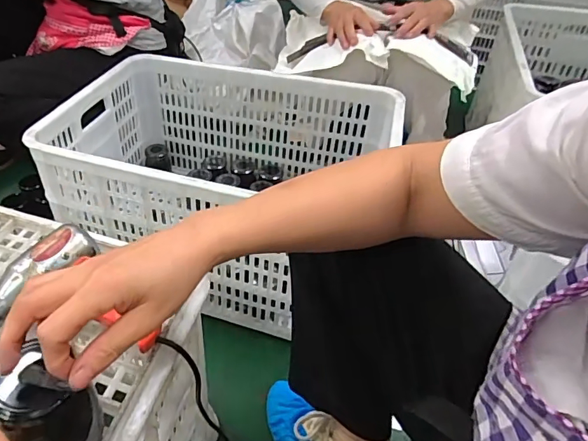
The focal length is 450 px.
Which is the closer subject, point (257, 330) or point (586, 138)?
point (586, 138)

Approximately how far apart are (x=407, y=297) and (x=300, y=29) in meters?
0.828

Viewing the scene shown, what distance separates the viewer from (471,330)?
0.518 m

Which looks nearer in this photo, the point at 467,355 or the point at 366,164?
the point at 366,164

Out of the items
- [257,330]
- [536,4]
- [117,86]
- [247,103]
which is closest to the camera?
[257,330]

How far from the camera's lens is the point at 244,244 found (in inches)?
13.08

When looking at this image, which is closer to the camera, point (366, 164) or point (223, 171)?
point (366, 164)

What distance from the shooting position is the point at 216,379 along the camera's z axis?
2.393 feet

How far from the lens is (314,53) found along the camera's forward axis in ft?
3.349

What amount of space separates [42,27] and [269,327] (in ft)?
2.901

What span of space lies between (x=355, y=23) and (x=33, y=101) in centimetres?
74.1

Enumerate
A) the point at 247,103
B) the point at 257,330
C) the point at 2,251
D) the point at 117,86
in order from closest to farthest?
the point at 2,251 → the point at 257,330 → the point at 117,86 → the point at 247,103

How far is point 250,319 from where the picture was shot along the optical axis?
854 millimetres

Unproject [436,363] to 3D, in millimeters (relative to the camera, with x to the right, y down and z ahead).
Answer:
(147, 151, 524)

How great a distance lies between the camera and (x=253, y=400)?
0.740 metres

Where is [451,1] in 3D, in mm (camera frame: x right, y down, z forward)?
(350, -500, 1049)

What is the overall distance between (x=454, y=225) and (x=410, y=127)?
0.742 meters

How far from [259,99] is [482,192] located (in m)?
0.745

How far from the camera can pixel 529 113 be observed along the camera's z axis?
0.323 meters

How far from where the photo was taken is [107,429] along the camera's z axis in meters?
0.358

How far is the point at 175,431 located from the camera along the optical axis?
52.5 centimetres

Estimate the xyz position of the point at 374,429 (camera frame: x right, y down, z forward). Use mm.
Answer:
(89, 241, 566)

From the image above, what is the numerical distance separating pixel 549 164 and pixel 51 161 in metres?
0.688
